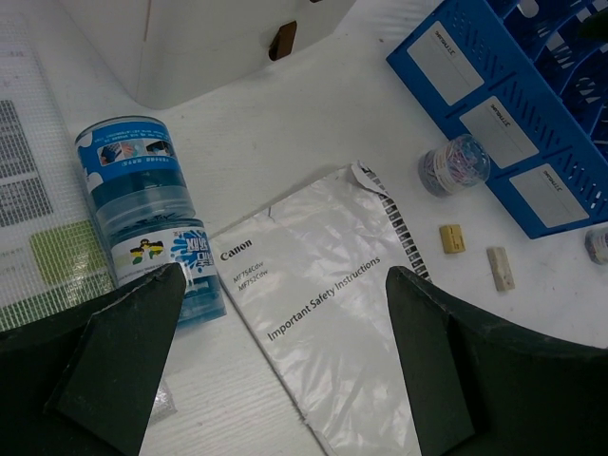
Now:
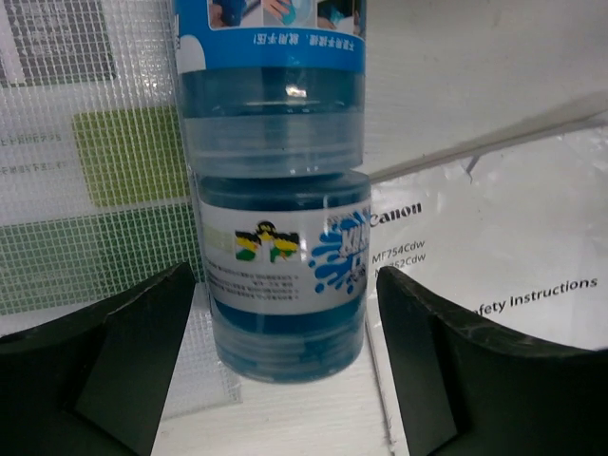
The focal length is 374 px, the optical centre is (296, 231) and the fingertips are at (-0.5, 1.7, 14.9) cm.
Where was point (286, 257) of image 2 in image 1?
[158, 254]
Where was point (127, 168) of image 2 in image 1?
[66, 257]
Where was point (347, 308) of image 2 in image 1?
[201, 280]
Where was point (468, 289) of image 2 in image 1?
[305, 284]
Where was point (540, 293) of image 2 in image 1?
[350, 276]
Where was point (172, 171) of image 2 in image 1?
[94, 254]
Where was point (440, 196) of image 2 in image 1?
[259, 232]
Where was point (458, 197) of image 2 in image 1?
[270, 230]
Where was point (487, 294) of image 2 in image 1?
[319, 285]
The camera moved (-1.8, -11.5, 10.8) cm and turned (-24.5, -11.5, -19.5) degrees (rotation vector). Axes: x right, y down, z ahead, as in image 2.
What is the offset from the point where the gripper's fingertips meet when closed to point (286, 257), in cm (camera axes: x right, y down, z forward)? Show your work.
Same point in image 1: (158, 254)
Lens distortion: small
Without the rotation = (158, 254) rotated by (24.5, 11.5, 19.5) degrees = (258, 55)
Parallax in y = 55 - 257 = -202 px
Pixels from centre = 55 - 231 = -176 px
Depth = (focal length * move down - pixels from centre * move ahead) / parallax = (374 * (-11.5) - (-176) * 10.8) / (-202) = (-4301 - (-1900.8)) / (-202) = -2400.2 / (-202) = 11.9 cm
Right of the camera = (x - centre x) * depth / focal length = (286 - 296) * 11.9 / 374 = -0.3 cm
Down from the camera = (y - centre y) * depth / focal length = (257 - 231) * 11.9 / 374 = 0.8 cm
From the fingertips = (right, down, depth) - fingertips = (-0.3, 0.8, 11.9) - (-0.5, 1.7, 14.9) = (0.2, -0.9, -3.0) cm
Would the fingertips close on that exact spot? no
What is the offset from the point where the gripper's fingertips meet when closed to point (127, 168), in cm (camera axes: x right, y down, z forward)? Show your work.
Same point in image 1: (66, 257)
Lens distortion: small
Without the rotation = (66, 257) rotated by (24.5, 11.5, 19.5) degrees = (173, 30)
Parallax in y = 30 - 168 = -138 px
Pixels from centre = 30 - 231 = -201 px
Depth = (focal length * move down - pixels from centre * move ahead) / parallax = (374 * (-11.5) - (-201) * 10.8) / (-138) = (-4301 - (-2170.8)) / (-138) = -2130.2 / (-138) = 15.4 cm
Right of the camera = (x - centre x) * depth / focal length = (127 - 296) * 15.4 / 374 = -7.0 cm
Down from the camera = (y - centre y) * depth / focal length = (168 - 231) * 15.4 / 374 = -2.6 cm
From the fingertips = (right, down, depth) - fingertips = (-7.0, -2.6, 15.4) - (-0.5, 1.7, 14.9) = (-6.5, -4.3, 0.5) cm
Would the fingertips close on that exact spot? no
